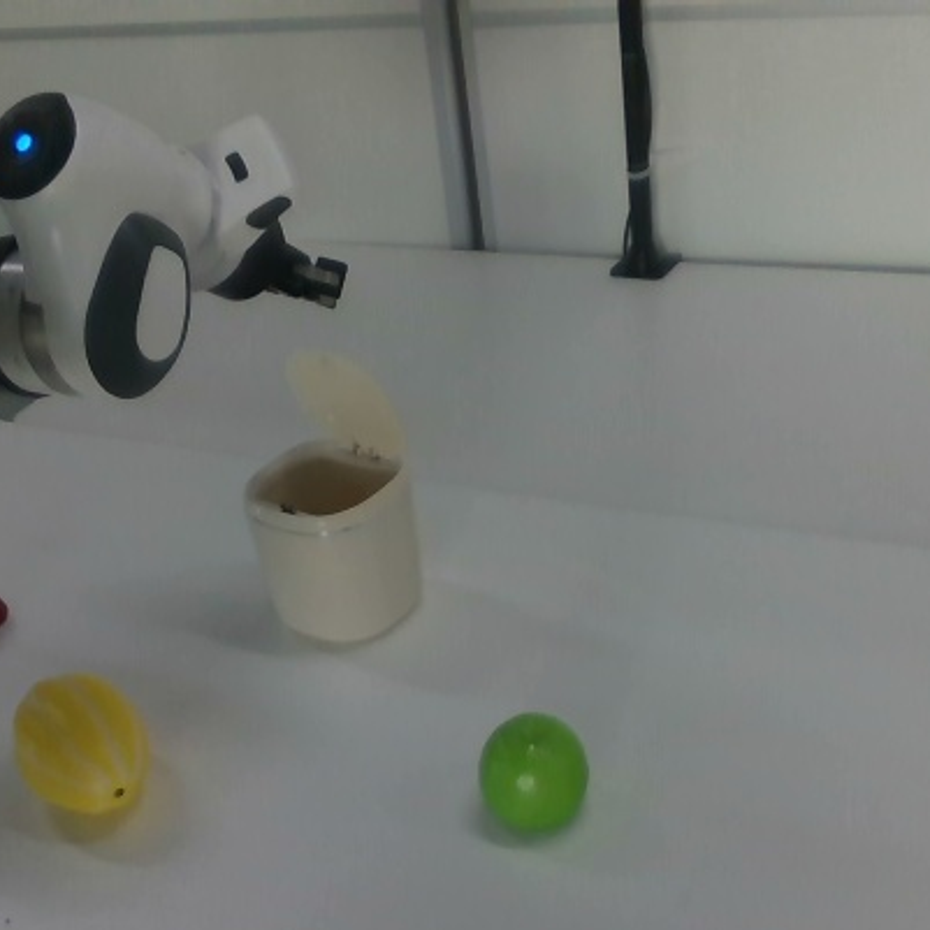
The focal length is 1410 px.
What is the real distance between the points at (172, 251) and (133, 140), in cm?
7.0
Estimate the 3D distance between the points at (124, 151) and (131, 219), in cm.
4.0
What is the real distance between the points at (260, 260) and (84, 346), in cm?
19.4
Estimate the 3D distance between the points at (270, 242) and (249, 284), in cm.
3.3
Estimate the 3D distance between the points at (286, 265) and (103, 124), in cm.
21.2
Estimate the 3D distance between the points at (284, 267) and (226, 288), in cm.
4.8
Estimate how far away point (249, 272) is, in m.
1.004
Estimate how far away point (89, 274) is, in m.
0.849
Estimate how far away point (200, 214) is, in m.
0.926
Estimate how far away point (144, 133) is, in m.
0.884
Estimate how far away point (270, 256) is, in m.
1.013
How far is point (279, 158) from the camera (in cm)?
94.3
